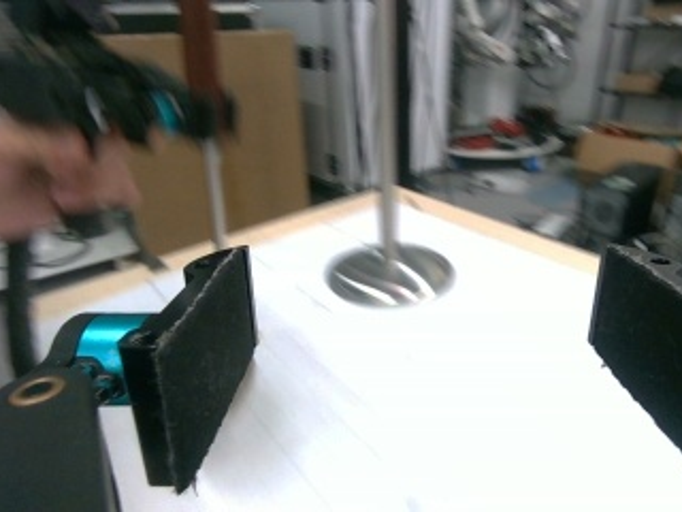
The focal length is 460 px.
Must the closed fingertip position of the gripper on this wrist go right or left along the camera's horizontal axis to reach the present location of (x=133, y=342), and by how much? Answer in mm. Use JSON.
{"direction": "left", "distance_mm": 45}

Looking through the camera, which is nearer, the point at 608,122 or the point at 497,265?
the point at 497,265

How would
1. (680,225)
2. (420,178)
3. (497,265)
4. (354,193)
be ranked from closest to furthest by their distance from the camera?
(497,265) < (680,225) < (354,193) < (420,178)

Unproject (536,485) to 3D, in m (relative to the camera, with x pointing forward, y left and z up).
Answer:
(0.286, -0.125, -0.147)

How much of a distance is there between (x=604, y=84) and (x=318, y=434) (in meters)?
3.473

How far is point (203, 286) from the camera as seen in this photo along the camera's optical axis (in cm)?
8.0

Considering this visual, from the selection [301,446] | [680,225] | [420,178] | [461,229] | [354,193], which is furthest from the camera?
[420,178]

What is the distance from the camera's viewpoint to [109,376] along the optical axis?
0.072 meters

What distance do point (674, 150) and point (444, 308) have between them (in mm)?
2310

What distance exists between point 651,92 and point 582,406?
3.024 metres

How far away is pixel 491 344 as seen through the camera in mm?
412

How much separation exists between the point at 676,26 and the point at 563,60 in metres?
0.627

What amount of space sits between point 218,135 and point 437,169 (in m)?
2.570

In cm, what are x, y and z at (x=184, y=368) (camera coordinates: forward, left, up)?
(7.0, 2.3, -1.6)

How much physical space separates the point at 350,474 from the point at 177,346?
27.6 centimetres

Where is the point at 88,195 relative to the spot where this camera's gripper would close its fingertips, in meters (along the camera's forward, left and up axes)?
(0.186, 0.173, 0.044)

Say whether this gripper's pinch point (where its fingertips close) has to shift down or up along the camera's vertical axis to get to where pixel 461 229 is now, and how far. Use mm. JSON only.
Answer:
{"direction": "up", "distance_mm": 44}

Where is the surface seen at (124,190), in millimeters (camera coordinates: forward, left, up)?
(314, 141, 43)

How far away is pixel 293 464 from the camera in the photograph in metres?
0.320

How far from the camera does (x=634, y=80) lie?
270.2 centimetres

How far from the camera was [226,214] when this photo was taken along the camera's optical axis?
195.6 cm

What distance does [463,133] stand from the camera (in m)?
3.087

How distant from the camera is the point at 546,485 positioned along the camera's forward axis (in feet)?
0.937

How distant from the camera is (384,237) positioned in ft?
1.705

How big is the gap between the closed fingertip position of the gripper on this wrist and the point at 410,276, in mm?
410

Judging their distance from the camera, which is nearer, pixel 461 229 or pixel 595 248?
pixel 461 229

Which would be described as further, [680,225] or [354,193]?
[354,193]
